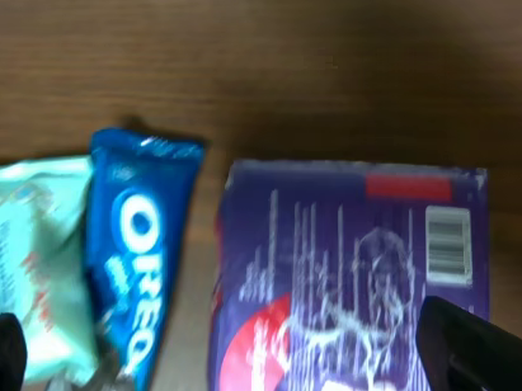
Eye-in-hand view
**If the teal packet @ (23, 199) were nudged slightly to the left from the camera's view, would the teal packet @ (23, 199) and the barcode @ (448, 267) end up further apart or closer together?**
Further apart.

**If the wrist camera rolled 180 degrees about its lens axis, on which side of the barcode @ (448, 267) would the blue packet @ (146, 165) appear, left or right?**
Right.

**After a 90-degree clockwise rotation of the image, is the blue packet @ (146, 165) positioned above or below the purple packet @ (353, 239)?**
Above.

